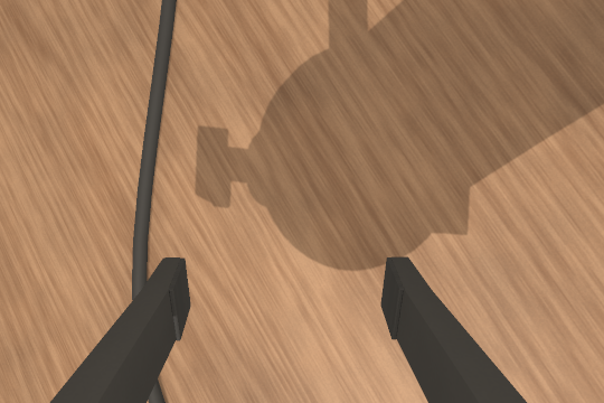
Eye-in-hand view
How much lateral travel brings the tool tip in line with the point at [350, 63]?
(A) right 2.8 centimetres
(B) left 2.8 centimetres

A

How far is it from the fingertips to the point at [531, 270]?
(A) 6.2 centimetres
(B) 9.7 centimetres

B

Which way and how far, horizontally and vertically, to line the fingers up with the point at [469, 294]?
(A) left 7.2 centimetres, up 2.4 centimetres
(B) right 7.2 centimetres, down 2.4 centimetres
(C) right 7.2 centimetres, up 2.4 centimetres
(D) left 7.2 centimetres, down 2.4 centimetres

B

